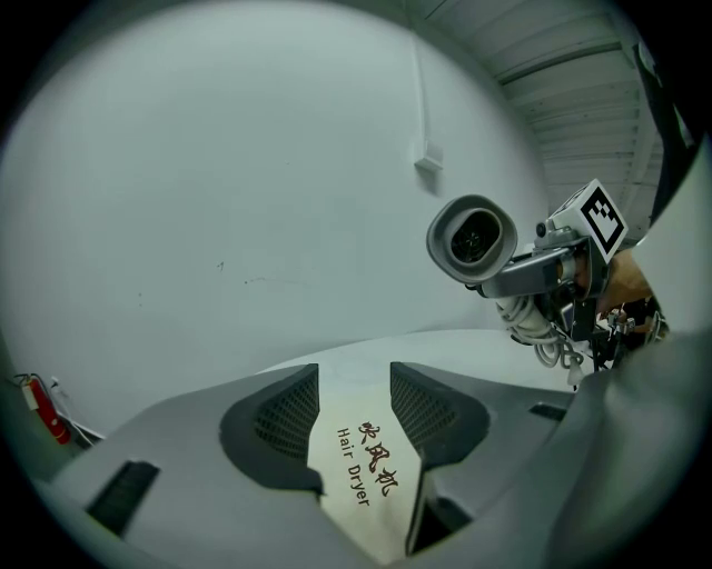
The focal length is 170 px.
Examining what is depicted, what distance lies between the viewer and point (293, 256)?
0.355 meters

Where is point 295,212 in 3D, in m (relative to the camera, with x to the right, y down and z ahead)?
(-0.133, -0.157, 0.338)

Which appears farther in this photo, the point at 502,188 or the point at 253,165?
the point at 502,188

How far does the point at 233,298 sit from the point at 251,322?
0.229 feet

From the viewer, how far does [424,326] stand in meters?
0.560

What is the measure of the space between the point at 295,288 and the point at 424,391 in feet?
1.157

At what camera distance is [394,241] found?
0.448m

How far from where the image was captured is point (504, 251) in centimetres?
11.8

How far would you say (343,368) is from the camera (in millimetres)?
349

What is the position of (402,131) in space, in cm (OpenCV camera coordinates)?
(13.5, -45.3, 38.5)

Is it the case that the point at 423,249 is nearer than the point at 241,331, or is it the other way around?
the point at 241,331

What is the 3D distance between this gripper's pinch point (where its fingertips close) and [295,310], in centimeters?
30.8

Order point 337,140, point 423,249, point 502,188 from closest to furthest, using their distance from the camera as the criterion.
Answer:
1. point 337,140
2. point 423,249
3. point 502,188

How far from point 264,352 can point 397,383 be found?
386mm

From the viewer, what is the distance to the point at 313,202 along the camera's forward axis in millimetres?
348

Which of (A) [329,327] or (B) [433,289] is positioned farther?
(B) [433,289]

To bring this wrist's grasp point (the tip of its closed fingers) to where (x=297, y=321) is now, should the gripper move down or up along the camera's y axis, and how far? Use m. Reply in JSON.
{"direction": "down", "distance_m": 0.036}

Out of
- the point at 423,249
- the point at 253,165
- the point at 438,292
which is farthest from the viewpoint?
the point at 438,292

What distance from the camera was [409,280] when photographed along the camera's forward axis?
49.4 centimetres

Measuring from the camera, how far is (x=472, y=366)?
35.2 centimetres

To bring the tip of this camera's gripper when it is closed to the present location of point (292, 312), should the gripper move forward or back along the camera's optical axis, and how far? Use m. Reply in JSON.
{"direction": "forward", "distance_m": 0.266}

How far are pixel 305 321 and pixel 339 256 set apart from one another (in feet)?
0.590

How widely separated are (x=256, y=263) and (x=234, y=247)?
5.9 centimetres

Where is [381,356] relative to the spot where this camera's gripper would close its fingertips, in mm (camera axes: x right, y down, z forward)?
(54, 130, 295)

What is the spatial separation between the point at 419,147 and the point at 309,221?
0.387 meters

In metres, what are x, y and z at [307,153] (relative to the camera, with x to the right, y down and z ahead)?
(-0.111, -0.297, 0.316)

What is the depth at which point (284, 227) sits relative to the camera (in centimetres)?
33.5
